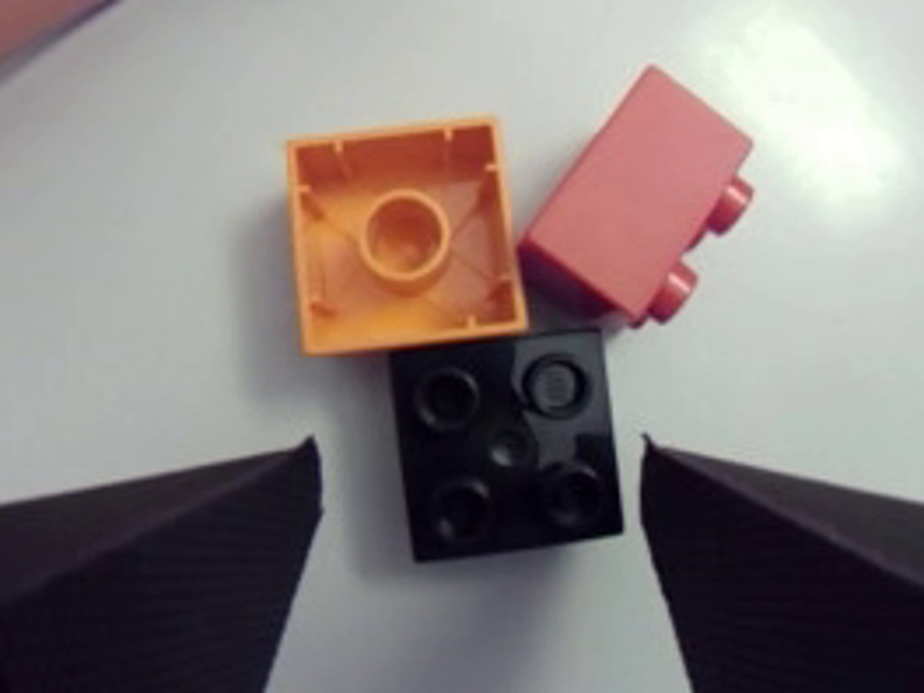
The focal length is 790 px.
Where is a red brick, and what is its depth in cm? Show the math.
Position in the image: (635, 197)
Opposite edges: (571, 163), (691, 249)
Size in pixels = √((691 − 571)² + (249 − 163)²) = 148 px
Real size ≈ 2.0 cm
Distance = focal length × real size / size in pixels = 790 × 2.0 / 148 = 10.7 cm
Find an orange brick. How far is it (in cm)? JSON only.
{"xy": [411, 236], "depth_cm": 11.7}
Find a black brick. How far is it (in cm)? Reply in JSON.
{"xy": [505, 446], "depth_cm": 11.2}
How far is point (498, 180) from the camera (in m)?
0.11
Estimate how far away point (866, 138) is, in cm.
14.1
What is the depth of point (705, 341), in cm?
13.4
